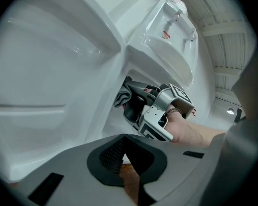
How far into the scene is the spot at pixel (111, 47), counting from the camera? Report lengths in cm. Number only.

10.3

How far into the scene is the drip tray seen at (168, 55), counting from the camera? Report lengths in cm. Number only.

12.9

How far into the scene is the spot at pixel (105, 41), counting from the camera? Report lengths in cm. Number only.

9.1

How far into the scene is the spot at pixel (107, 155), counting from the camera? Report lengths in cm. Number only.

6.1

How far into the scene is the spot at pixel (125, 83), counting from the camera? Report lengths in cm. Number only.

17.9

How far into the scene is the spot at pixel (138, 47), counting from the camera? Report lengths in cm. Number only.

11.2

Measured from the camera, is the spot at pixel (169, 112) farther than the spot at pixel (174, 72)? Reply YES or NO.

NO

